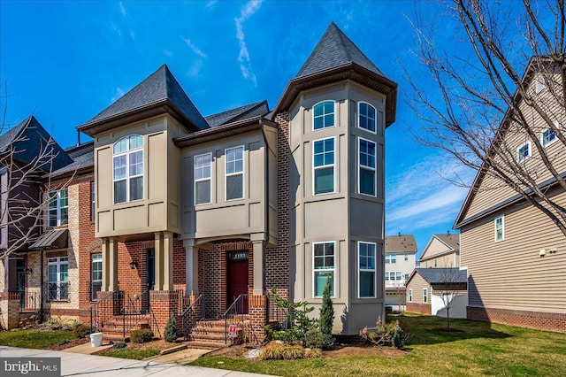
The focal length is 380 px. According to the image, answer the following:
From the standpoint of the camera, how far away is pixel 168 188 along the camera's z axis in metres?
12.9

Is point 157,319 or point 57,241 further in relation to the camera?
point 57,241

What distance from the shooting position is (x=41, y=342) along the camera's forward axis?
12.9 metres

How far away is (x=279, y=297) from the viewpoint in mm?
11047

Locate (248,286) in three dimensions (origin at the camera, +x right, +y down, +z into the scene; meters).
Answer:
(-1.22, 3.40, 13.30)

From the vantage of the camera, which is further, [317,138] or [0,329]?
[0,329]

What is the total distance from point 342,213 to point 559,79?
232 inches

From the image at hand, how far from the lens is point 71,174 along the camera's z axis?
17.4 meters

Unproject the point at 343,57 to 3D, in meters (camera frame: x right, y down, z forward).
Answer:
(1.82, -3.94, 11.46)

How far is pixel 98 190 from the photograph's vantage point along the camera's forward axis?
14.4 metres

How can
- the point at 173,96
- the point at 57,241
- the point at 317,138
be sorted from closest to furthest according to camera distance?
the point at 317,138, the point at 173,96, the point at 57,241

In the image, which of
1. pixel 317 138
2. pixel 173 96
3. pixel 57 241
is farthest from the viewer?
pixel 57 241

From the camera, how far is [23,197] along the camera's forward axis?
17.6m

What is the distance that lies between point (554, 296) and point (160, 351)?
13695 mm

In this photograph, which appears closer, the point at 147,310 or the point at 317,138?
the point at 317,138

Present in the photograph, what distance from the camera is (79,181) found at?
17219 millimetres

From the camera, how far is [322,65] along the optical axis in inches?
458

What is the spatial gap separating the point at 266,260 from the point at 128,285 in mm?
6322

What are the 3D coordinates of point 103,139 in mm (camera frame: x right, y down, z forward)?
(-6763, -1854, 14438)

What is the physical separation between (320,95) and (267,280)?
6.09 m

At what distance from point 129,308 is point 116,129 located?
22.1 ft

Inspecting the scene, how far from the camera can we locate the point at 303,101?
470 inches

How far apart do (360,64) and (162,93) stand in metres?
6.84
